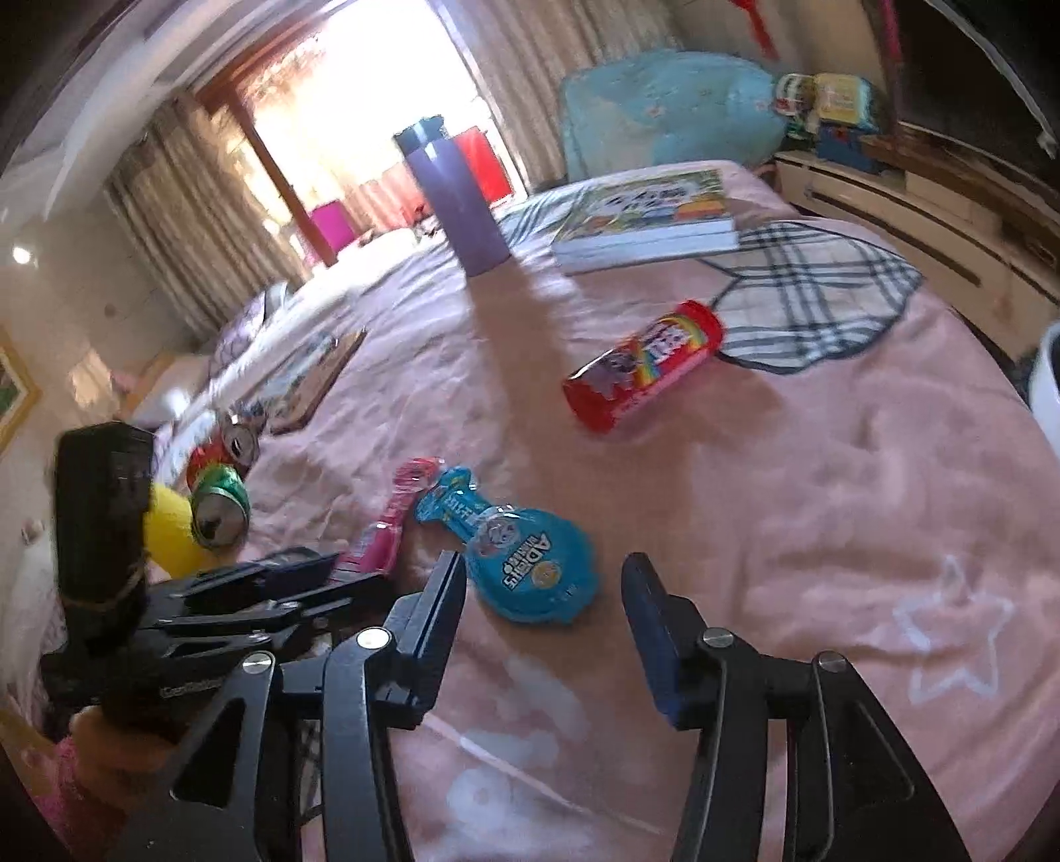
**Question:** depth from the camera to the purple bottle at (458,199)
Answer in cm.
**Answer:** About 36.6 cm.

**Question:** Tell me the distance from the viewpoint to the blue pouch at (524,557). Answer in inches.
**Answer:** Somewhere near 5.4 in.

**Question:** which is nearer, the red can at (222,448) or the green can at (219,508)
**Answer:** The nearer one is the green can.

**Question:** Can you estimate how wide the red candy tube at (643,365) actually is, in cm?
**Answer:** Close to 3.1 cm.

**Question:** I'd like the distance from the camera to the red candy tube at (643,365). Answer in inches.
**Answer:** That's 7.3 in.

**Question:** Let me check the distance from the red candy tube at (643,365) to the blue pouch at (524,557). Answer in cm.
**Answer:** Estimated: 10.5 cm.

